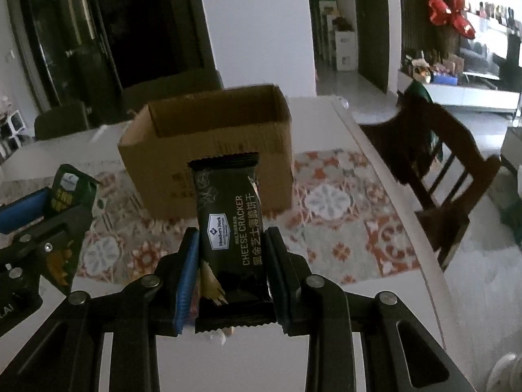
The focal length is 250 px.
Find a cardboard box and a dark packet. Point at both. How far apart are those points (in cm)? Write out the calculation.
Cardboard box: at (166, 144), depth ≈ 30.0 cm
Dark packet: at (229, 214), depth ≈ 12.0 cm
Offset in the image plane ≈ 9.4 cm
Depth offset = 30.0 − 12.0 = 18.0 cm
Straight-line distance = √(offset in the image plane² + depth offset²) = √(9.4² + 18.0²) = 20.3 cm
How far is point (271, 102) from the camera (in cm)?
40.9
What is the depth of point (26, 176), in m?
0.638
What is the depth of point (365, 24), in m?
2.466
